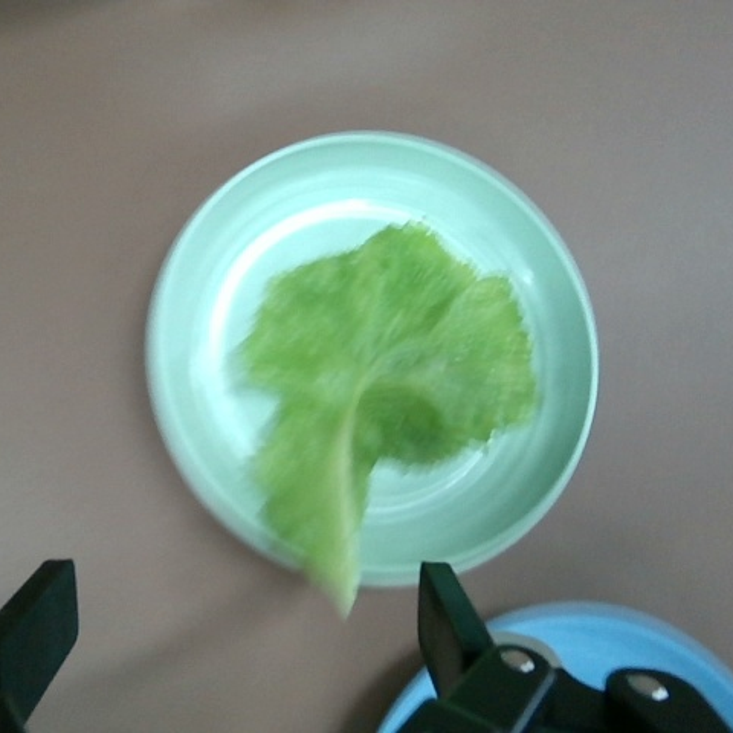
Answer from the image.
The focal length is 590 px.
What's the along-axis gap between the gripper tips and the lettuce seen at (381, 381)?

Along the tool axis, the lettuce seen at (381, 381) sits beyond the tool tip by 9.6 cm.

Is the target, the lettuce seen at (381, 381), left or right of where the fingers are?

Measured against the claw, the lettuce seen at (381, 381) lies right.

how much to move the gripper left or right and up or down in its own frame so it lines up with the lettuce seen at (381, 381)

To line the gripper up with the lettuce seen at (381, 381) in its own frame, it should move 5.2 cm right and 5.1 cm up.

